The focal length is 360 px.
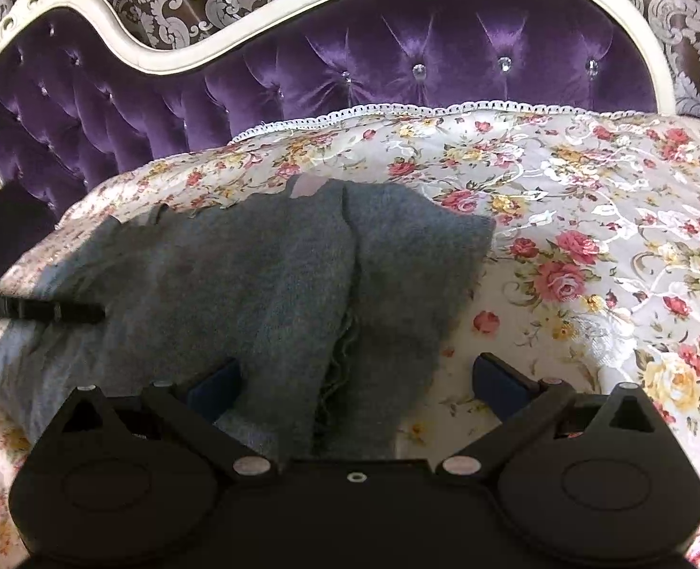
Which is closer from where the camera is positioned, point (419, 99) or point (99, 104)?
point (419, 99)

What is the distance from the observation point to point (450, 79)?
317 mm

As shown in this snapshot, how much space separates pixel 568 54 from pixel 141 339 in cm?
42.2

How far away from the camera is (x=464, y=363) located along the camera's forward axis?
5.27 inches

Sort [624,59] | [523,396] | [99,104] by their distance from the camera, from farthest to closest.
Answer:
[99,104] > [624,59] > [523,396]

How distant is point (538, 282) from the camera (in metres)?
0.149

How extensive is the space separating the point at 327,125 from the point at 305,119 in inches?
1.53

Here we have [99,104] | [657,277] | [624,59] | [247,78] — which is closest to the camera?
[657,277]

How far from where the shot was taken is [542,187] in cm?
19.6

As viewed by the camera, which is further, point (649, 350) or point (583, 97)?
point (583, 97)

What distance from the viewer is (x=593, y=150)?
211mm

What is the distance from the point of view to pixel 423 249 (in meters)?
0.164

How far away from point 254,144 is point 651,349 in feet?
1.333

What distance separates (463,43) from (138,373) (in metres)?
0.381

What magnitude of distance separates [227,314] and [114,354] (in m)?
0.063

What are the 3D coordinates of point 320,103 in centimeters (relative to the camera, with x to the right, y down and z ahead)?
(-3.6, -21.1, 37.9)

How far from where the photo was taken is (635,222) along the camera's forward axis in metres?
0.153

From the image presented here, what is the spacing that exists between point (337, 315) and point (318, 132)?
0.825 ft

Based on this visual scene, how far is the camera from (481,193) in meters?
0.209

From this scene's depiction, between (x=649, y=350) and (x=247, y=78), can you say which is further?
(x=247, y=78)

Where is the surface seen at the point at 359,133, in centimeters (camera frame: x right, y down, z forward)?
(0.7, -13.3, 29.6)

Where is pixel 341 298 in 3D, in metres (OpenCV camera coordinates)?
(-0.003, 0.006, 0.145)

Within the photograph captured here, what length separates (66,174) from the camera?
0.521 meters
